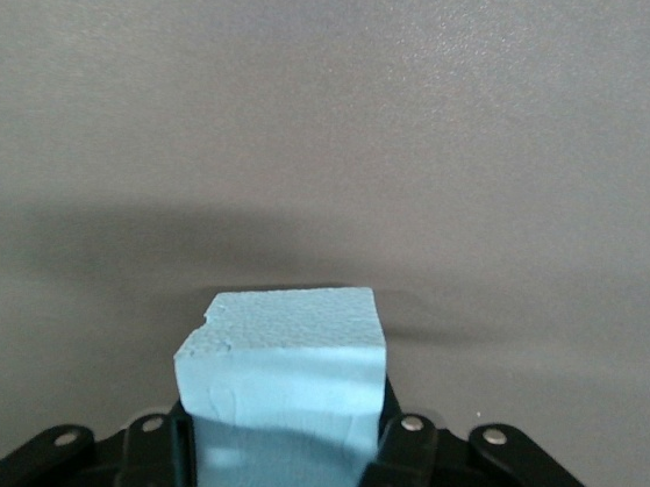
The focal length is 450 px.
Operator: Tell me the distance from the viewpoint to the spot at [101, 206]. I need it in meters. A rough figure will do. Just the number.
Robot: 0.19
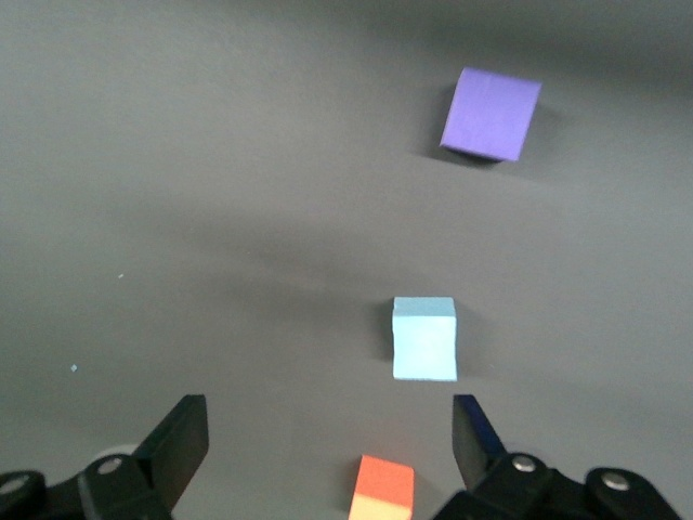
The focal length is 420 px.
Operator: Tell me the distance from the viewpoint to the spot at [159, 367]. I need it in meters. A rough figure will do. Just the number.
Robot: 0.51
